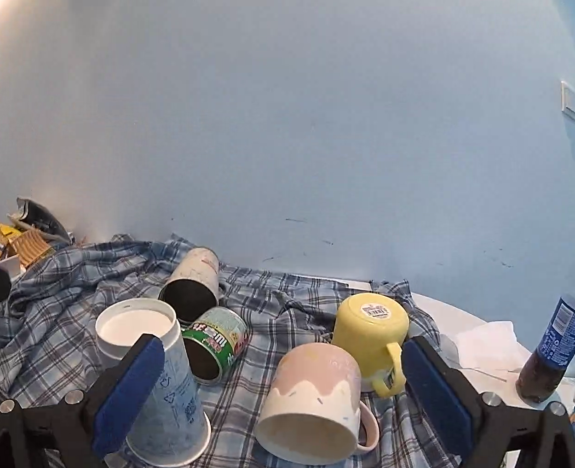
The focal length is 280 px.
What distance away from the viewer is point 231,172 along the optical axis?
1.743ft

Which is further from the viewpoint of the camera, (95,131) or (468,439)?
(95,131)

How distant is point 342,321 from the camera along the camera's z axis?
0.29 metres

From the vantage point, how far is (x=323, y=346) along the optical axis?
23.8 cm

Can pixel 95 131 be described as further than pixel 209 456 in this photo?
Yes

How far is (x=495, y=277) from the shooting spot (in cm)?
54.0

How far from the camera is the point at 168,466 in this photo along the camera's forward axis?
16.5 centimetres

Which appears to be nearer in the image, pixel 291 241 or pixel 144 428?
pixel 144 428

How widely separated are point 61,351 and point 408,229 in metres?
0.63

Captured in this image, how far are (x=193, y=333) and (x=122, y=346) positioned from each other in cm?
13.0

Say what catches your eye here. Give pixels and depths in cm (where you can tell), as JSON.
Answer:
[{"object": "cola bottle", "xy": [567, 330]}, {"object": "yellow mug", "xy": [370, 338], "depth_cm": 26.2}, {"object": "pink-and-white mug", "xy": [313, 404], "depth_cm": 17.3}, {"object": "green can", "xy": [214, 343], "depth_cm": 26.4}]

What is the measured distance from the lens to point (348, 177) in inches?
20.28

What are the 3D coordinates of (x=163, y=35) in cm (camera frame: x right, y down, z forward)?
(-25.4, -42.5, 44.6)

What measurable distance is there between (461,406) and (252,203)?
513 mm

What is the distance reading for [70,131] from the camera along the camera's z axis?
1.698ft

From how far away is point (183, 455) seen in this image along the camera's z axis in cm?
17.3

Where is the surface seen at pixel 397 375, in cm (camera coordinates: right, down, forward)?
(10.9, 13.6, 23.7)

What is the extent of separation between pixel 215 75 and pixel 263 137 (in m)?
0.16
